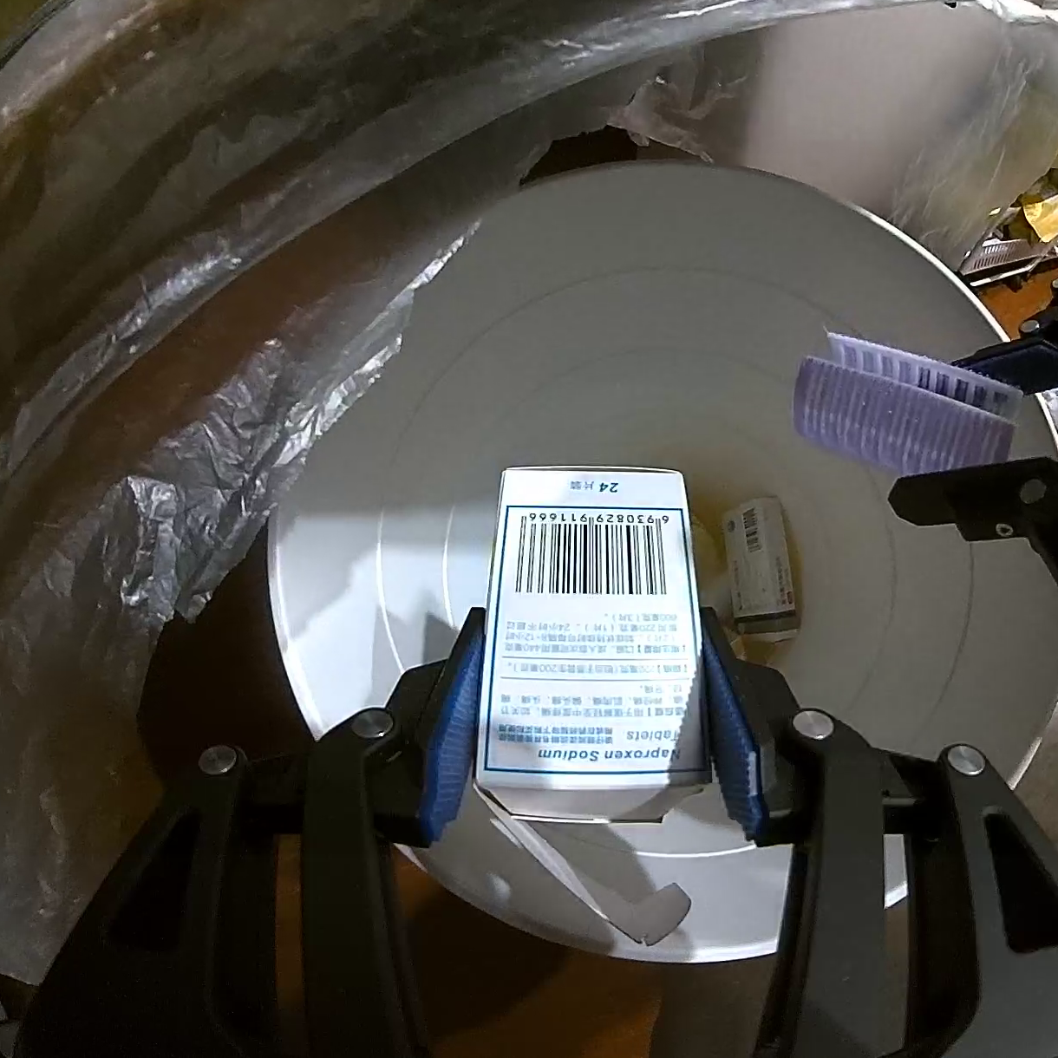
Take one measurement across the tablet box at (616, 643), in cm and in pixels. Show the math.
Actual size ≈ 4.3 cm
Edge pixels: (485, 643), (702, 643)
Size in the image = 702 - 485 = 217 px
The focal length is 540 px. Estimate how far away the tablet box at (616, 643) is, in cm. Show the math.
Distance from the camera = focal length × actual size / size in the image = 540 × 4.3 / 217 = 10.7 cm
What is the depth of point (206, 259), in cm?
7.7
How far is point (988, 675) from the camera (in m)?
0.144
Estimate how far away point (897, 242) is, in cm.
15.6
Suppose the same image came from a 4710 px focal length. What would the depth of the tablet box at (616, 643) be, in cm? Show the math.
Distance from the camera = focal length × actual size / size in the image = 4710 × 4.3 / 217 = 93.3 cm
